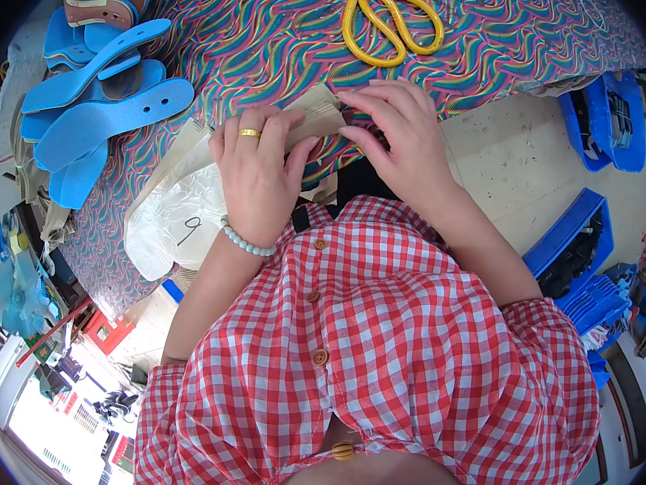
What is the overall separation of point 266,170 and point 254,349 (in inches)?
5.38

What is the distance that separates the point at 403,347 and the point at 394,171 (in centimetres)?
15.4

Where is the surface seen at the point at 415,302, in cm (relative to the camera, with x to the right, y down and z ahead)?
(6.2, 4.0, 15.5)

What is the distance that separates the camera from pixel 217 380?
13.9 centimetres

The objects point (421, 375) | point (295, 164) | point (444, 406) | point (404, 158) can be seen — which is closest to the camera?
point (444, 406)

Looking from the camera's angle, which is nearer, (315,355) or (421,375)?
(421,375)

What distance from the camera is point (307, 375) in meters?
0.15

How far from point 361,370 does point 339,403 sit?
27 millimetres

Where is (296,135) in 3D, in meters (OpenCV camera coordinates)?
(-0.027, -0.109, 0.235)

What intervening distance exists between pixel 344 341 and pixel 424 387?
2.45 inches

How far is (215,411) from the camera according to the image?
12.3 centimetres

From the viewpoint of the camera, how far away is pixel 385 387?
4.89 inches

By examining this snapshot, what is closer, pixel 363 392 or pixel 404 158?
pixel 363 392

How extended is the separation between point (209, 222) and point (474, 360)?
12.66 inches

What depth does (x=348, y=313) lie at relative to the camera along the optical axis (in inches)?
6.84

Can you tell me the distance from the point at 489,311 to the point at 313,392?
0.429ft

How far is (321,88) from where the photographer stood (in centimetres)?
22.0

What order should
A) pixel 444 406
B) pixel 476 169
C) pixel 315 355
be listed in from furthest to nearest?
pixel 476 169, pixel 315 355, pixel 444 406

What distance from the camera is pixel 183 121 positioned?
0.838 feet

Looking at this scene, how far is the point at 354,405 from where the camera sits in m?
0.12

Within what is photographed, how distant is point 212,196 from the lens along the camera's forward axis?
0.28 metres

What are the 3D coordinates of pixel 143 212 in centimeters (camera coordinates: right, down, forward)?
(-29.0, -5.0, 31.9)
